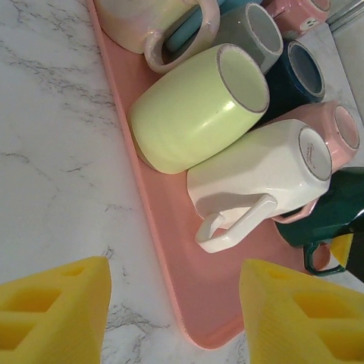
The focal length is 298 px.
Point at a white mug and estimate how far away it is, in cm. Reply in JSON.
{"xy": [258, 178], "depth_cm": 23.1}
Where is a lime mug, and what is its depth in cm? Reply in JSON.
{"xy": [193, 114], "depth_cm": 21.5}
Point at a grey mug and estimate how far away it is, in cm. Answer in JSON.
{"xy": [255, 34], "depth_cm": 24.6}
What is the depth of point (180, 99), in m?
0.217
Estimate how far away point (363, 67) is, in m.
0.714
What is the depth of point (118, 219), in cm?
24.2
